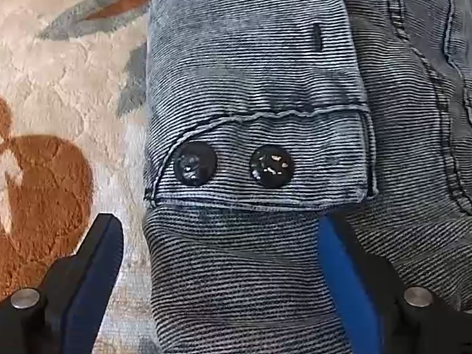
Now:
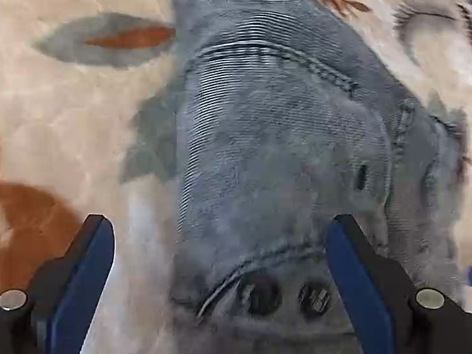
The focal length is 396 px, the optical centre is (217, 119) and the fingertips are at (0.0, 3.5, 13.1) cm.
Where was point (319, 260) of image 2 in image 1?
[272, 125]
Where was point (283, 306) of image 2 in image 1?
[226, 173]
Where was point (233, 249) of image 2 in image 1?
[170, 128]
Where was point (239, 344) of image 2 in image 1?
[183, 219]
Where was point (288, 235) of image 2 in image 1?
[223, 104]
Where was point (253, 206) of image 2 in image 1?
[184, 85]
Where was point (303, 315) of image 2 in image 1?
[258, 182]
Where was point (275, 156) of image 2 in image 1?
[207, 39]
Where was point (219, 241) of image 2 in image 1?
[159, 125]
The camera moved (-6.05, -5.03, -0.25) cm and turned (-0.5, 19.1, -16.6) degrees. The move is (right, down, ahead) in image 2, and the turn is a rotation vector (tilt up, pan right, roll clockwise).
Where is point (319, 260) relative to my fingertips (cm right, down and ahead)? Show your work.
Same point in image 1: (272, 125)
Lens distortion: large, but it has little effect on this depth
Corrected for the turn = (272, 125) rotated by (0.5, -19.1, 16.6) degrees = (137, 118)
Parallax in x = 137 − 319 = -182 px
Pixels from centre = 137 − 217 = -80 px
Depth = (focal length × move right − pixels from centre × move ahead) ÷ parallax = (396 × (-6.05) − (-80) × (-0.25)) ÷ (-182) = (-2395.8 − 20) ÷ (-182) = -2415.8 ÷ (-182) = 13.3 cm
Right of the camera ≈ 3.7 cm
Down from the camera ≈ 5.1 cm
From the fingertips = (right, down, depth) − fingertips = (3.7, 5.1, 13.3) − (0.0, 3.5, 13.1) = (3.7, 1.6, 0.2) cm
Would closing now pinch that exact spot? maybe
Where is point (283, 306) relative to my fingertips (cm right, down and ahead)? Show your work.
Same point in image 1: (226, 173)
Lens distortion: large, but it has little effect on this depth
Corrected for the turn = (226, 173) rotated by (0.5, -19.1, 16.6) degrees = (75, 153)
Parallax in x = 75 − 283 = -208 px
Pixels from centre = 75 − 217 = -142 px
Depth = (focal length × move right − pixels from centre × move ahead) ÷ parallax = (396 × (-6.05) − (-142) × (-0.25)) ÷ (-208) = (-2395.8 − 35.5) ÷ (-208) = -2431.3 ÷ (-208) = 11.7 cm
Right of the camera ≈ 2.1 cm
Down from the camera ≈ 6.1 cm
From the fingertips = (right, down, depth) − fingertips = (2.1, 6.1, 11.7) − (0.0, 3.5, 13.1) = (2.1, 2.6, -1.4) cm
Would closing now pinch that exact spot? no
